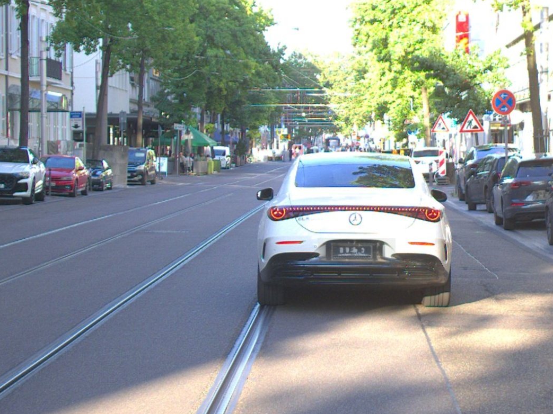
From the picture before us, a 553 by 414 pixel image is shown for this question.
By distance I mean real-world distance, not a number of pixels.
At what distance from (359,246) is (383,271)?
12.0 inches

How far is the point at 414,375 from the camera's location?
39.6 ft

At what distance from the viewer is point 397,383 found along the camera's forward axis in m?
11.8

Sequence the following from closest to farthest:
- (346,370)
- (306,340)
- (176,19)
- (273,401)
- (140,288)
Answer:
(273,401) → (346,370) → (306,340) → (140,288) → (176,19)

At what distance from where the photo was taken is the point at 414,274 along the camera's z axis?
52.0 ft

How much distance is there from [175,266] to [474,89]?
1484 inches

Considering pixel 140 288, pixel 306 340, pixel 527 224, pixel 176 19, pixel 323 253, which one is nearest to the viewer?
pixel 306 340

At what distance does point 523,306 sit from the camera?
17559mm

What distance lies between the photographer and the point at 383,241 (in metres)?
15.9

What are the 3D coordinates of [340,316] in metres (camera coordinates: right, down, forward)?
(0.57, 0.97, 16.17)

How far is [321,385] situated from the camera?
11.5m

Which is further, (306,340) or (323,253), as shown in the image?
(323,253)

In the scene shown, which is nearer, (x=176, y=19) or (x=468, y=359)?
(x=468, y=359)

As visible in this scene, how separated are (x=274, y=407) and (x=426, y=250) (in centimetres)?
563

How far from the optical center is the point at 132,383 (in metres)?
11.6

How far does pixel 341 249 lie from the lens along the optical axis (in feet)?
52.2

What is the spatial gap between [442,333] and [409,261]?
3.65ft

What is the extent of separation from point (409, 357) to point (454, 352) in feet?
1.72

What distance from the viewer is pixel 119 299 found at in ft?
58.7

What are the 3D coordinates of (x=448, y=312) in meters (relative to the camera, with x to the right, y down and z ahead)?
(1.59, 0.97, 16.75)

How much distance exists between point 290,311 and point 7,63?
203ft

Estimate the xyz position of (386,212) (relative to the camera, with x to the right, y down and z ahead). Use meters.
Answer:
(0.96, 0.04, 15.90)

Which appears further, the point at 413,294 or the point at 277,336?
the point at 413,294
